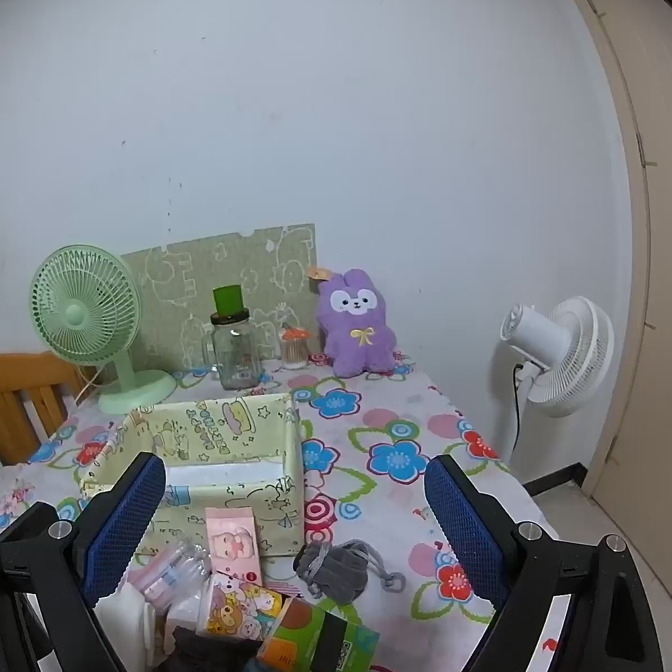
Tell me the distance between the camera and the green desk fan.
0.475 m
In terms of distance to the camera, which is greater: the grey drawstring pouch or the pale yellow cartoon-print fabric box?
the pale yellow cartoon-print fabric box
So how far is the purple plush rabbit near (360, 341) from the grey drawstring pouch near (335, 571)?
0.445 m
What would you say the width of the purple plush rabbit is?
0.120 m
